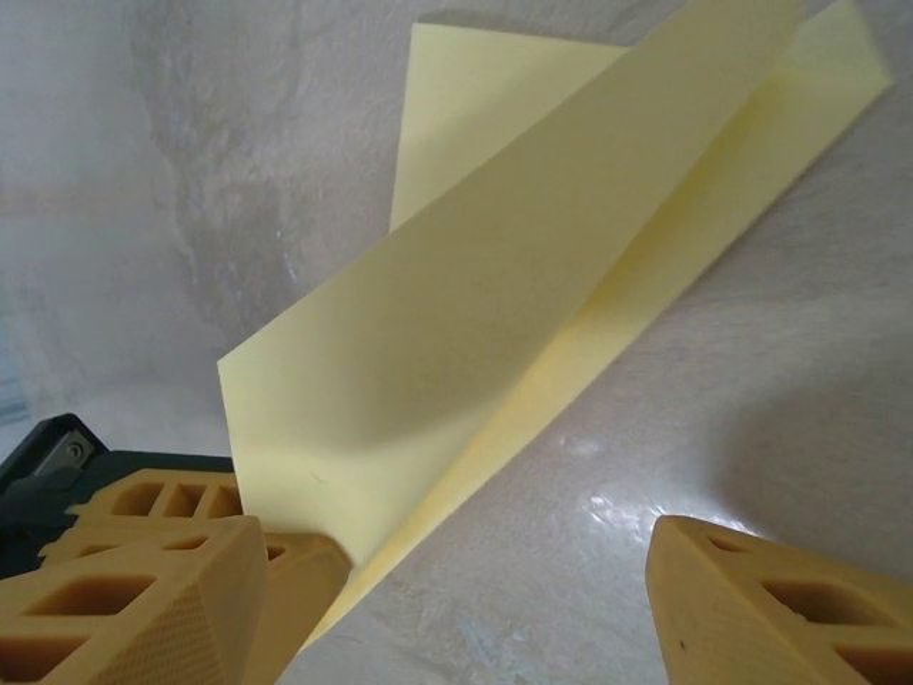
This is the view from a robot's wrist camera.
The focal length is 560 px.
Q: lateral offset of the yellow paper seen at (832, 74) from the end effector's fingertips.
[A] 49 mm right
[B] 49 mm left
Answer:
A
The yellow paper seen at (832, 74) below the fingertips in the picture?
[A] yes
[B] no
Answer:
B
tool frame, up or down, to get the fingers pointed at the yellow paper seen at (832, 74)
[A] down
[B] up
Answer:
B
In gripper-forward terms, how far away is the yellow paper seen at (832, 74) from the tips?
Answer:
13 mm
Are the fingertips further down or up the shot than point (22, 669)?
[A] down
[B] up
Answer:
B
